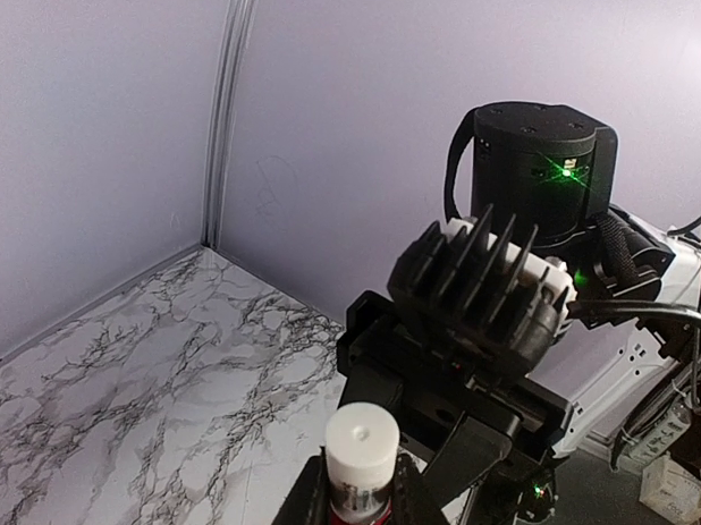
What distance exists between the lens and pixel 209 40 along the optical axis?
23.97 inches

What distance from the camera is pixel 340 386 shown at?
61.1 cm

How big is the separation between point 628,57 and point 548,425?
1.745 feet

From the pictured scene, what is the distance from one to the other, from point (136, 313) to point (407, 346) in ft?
2.074

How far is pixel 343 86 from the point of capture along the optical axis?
0.603 meters

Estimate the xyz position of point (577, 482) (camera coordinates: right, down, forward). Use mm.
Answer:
(408, 393, 525)

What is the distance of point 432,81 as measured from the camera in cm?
53.4

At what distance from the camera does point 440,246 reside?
7.6 centimetres

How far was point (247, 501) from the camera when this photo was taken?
1.349 feet

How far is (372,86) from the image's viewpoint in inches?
22.88

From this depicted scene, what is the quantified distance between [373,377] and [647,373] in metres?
0.393

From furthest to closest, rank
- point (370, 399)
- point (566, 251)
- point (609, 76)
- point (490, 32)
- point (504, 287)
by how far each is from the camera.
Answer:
point (490, 32), point (609, 76), point (566, 251), point (370, 399), point (504, 287)

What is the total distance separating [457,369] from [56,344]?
66.1 cm

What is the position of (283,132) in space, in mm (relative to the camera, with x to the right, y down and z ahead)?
(-128, -247, 692)

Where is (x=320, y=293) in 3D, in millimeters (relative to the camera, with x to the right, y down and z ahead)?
(-63, 64, 797)

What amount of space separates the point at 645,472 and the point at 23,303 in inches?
47.44

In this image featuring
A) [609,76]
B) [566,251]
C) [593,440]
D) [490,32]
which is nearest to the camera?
[566,251]

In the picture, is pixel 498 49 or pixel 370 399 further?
pixel 498 49

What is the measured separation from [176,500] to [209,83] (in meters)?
0.713

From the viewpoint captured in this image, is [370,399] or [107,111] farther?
[107,111]

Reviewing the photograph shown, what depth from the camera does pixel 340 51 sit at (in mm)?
580

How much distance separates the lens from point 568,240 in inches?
6.68

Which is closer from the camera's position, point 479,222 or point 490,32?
point 479,222
